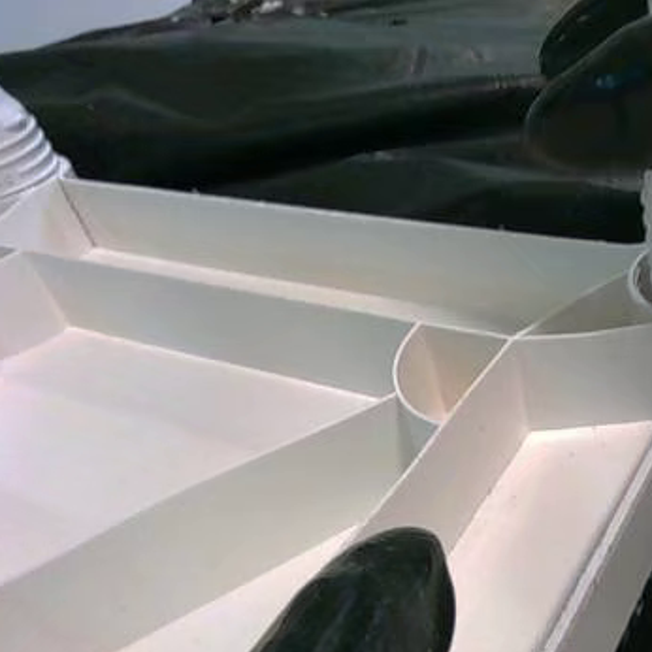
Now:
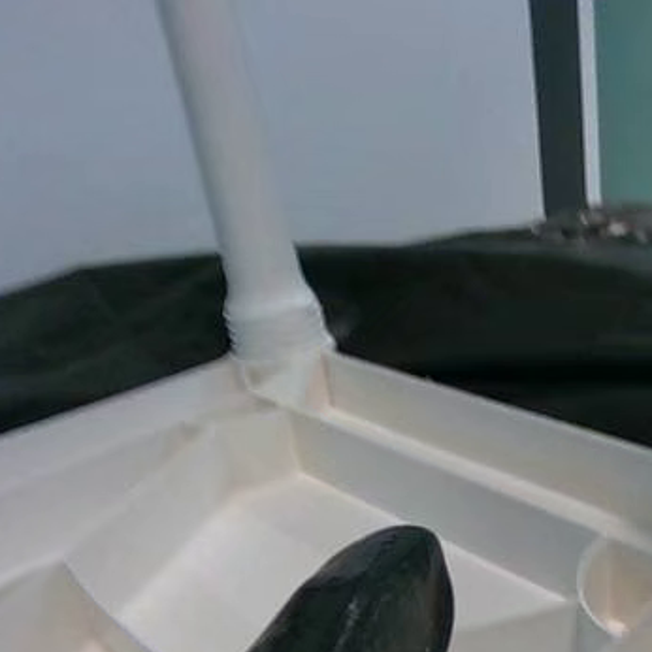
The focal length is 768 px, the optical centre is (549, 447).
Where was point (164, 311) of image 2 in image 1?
out of view
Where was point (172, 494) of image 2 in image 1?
out of view
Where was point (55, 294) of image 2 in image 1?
out of view
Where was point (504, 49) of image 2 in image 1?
out of view
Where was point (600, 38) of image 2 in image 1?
out of view
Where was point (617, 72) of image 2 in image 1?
out of view
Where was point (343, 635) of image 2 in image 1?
on the gripper
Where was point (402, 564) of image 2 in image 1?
on the gripper
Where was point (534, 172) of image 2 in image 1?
out of view
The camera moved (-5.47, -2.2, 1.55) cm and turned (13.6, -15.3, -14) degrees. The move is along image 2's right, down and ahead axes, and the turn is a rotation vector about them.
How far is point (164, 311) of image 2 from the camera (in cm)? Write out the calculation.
In image 1: out of view, so can't triangulate
Estimated depth ~ 44.0 cm
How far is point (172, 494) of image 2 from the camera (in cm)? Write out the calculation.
In image 1: out of view, so can't triangulate
Estimated depth ~ 28.6 cm
